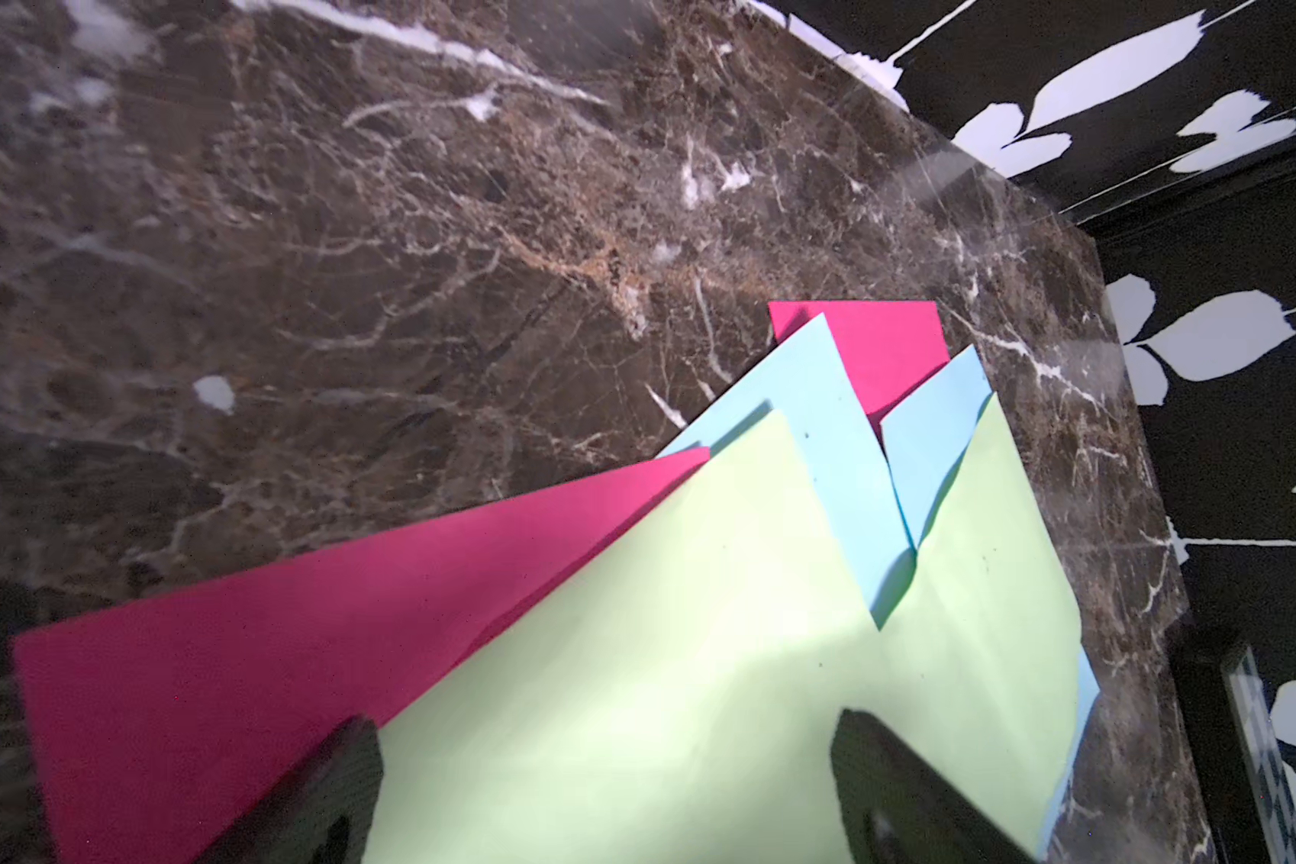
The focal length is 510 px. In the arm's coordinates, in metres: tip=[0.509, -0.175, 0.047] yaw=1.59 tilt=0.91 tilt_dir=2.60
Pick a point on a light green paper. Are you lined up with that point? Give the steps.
Light green paper: pixel (609, 768)
Spot straight below the gripper: (538, 711)
Gap right in the picture ≈ 0.019 m
Gap up in the picture ≈ -0.014 m
Picture right, in the arm's axes = (cos(yaw), sin(yaw)) = (cos(1.59), sin(1.59)) = (-0.019, 1.000)
Picture up, in the arm's axes = (-sin(yaw), cos(yaw)) = (-1.000, -0.019)
Move = gap right · picture right + gap up · picture up = 0.019 · (-0.019, 1.000) + (-0.014) · (-1.000, -0.019) = (0.014, 0.019) m
Target = tip + move = (0.509, -0.175) + (0.014, 0.019) = (0.523, -0.156) m
Length of the move = √(0.014² + 0.019²) = 0.024 m
Lined up (within 0.02 m)? 0.024 ≥ 0.02, so no
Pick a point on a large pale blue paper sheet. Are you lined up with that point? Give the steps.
Large pale blue paper sheet: pixel (797, 383)
Spot straight below the gripper: (538, 711)
Gap right in the picture ≈ 0.106 m
Gap up in the picture ≈ 0.095 m
Picture right, in the arm's axes = (cos(yaw), sin(yaw)) = (cos(1.59), sin(1.59)) = (-0.019, 1.000)
Picture up, in the arm's axes = (-sin(yaw), cos(yaw)) = (-1.000, -0.019)
Move = gap right · picture right + gap up · picture up = 0.106 · (-0.019, 1.000) + 0.095 · (-1.000, -0.019) = (-0.097, 0.104) m
Target = tip + move = (0.509, -0.175) + (-0.097, 0.104) = (0.412, -0.071) m
Length of the move = √((-0.097)² + 0.104²) = 0.142 m
Lined up (within 0.02 m)? 0.142 ≥ 0.02, so no
